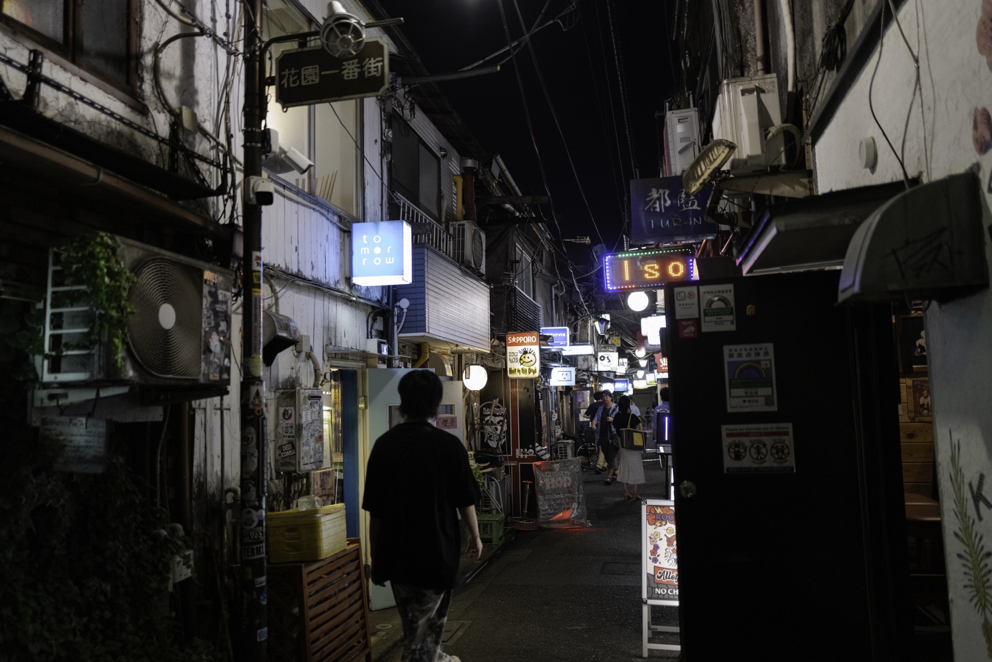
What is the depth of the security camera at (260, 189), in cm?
550.4
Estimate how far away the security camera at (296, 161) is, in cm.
706.1
